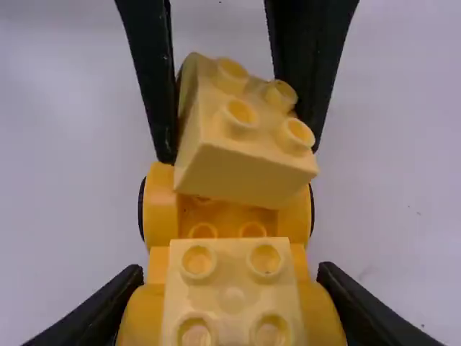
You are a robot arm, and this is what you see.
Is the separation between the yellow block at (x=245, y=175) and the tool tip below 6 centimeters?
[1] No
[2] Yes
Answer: 2
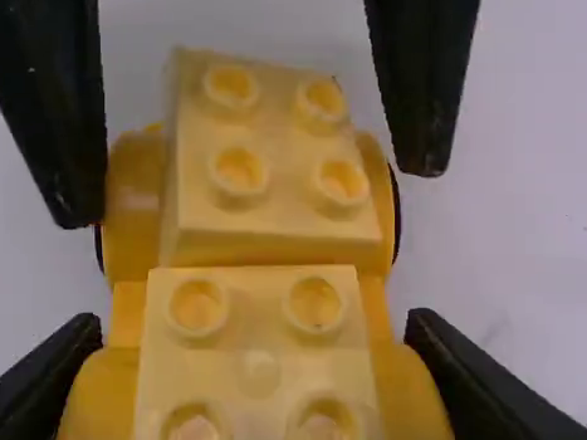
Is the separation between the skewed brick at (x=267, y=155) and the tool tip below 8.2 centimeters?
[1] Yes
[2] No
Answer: 1
